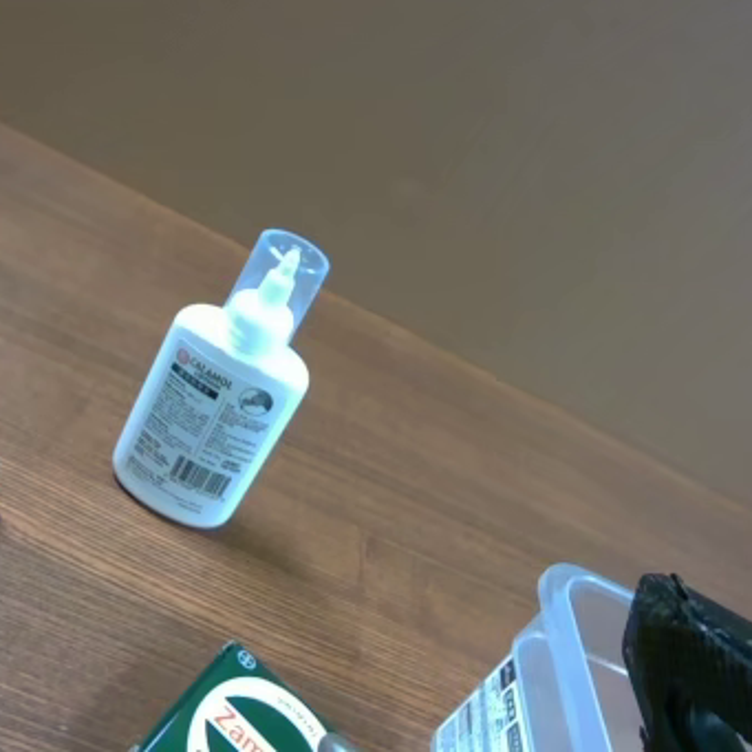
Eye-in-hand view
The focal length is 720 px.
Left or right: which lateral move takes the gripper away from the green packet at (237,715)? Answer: right
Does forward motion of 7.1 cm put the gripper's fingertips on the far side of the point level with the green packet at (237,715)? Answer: no
